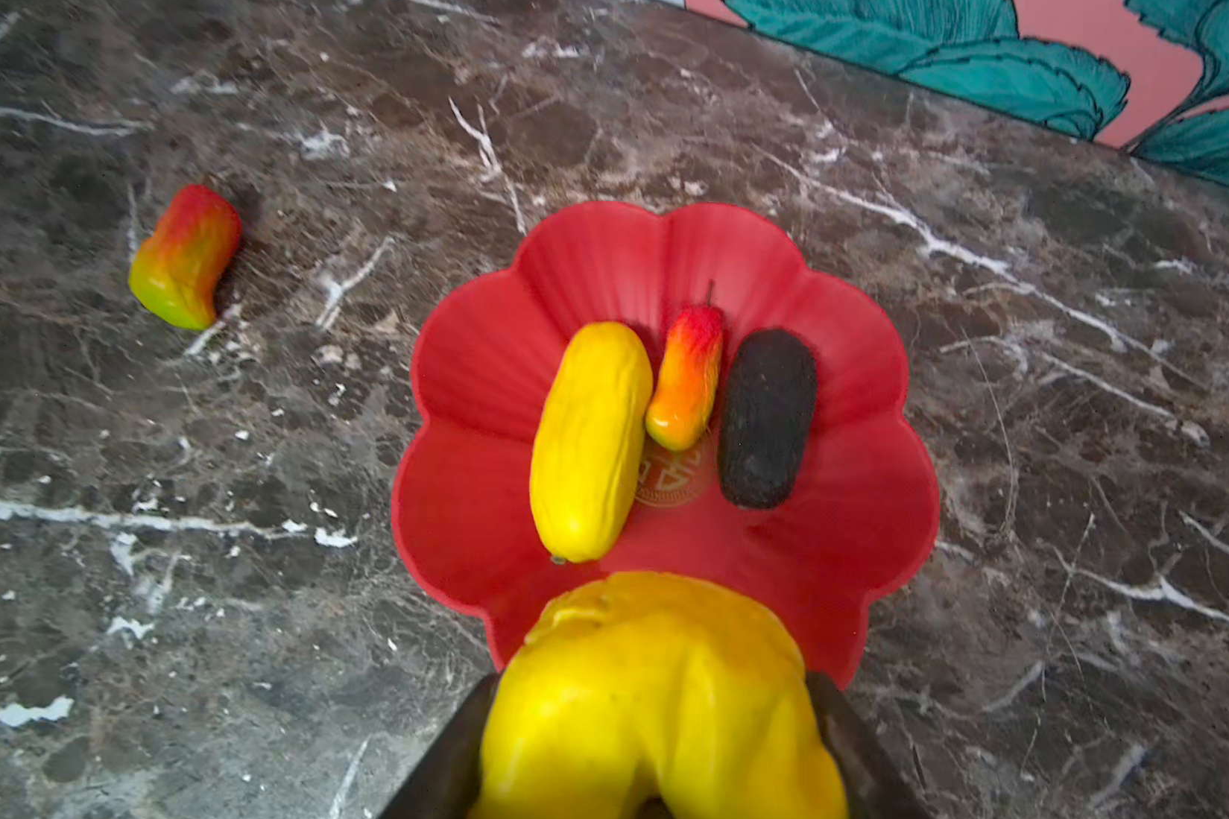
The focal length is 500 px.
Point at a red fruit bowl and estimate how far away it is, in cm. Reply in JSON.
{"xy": [820, 554], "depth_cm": 24.4}
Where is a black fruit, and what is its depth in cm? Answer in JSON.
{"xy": [770, 393], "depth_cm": 24.9}
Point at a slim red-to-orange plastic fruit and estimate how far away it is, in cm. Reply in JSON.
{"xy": [179, 262], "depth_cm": 27.5}
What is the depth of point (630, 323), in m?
0.306
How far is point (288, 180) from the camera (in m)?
0.340
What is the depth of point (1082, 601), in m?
0.271
